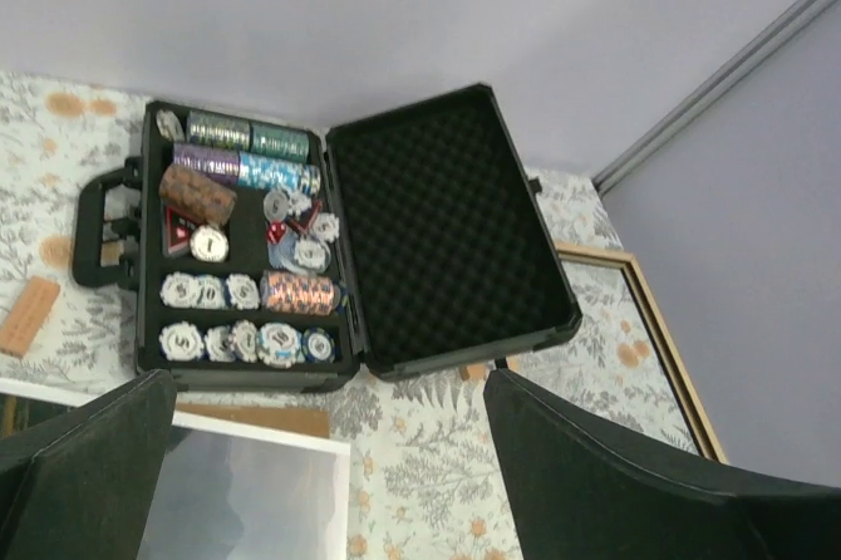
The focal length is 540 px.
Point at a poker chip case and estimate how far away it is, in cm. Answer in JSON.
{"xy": [446, 269], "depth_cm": 56.6}
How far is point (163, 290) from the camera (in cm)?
49.9
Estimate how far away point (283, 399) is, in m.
0.541
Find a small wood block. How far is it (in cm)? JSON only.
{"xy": [14, 338], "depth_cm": 45.7}
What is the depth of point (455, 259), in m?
0.567
